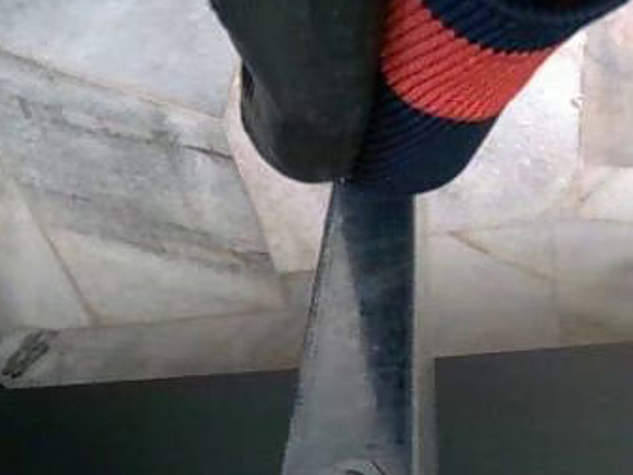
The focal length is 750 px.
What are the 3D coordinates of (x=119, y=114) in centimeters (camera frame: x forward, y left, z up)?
(83.3, 21.3, 13.5)

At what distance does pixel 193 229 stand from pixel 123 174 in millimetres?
105

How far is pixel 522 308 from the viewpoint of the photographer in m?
0.967

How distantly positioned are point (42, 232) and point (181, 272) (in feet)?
0.577

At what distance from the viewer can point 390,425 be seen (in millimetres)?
84

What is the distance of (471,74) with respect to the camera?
0.224 feet

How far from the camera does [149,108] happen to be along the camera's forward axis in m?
0.826

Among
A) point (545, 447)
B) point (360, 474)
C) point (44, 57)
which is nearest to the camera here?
point (360, 474)

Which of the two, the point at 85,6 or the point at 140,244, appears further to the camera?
the point at 140,244

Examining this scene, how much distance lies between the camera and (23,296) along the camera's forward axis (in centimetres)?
102.6

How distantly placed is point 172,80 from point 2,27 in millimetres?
176

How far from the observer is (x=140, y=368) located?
3.616 ft

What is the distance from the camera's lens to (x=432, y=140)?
0.083 meters

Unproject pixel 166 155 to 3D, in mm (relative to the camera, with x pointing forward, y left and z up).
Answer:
(863, 167, 93)

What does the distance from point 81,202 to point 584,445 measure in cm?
61.7

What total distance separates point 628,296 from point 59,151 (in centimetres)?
70.8

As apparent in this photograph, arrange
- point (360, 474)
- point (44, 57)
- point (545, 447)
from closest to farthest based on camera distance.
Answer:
point (360, 474)
point (545, 447)
point (44, 57)

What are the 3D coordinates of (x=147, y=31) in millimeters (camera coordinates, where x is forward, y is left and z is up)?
(768, 169, 209)

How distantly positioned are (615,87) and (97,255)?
2.101ft

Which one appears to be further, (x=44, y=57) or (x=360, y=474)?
(x=44, y=57)

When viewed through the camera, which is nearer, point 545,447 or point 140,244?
point 545,447

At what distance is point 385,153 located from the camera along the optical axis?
0.089 meters

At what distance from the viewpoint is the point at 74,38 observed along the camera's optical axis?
781 mm
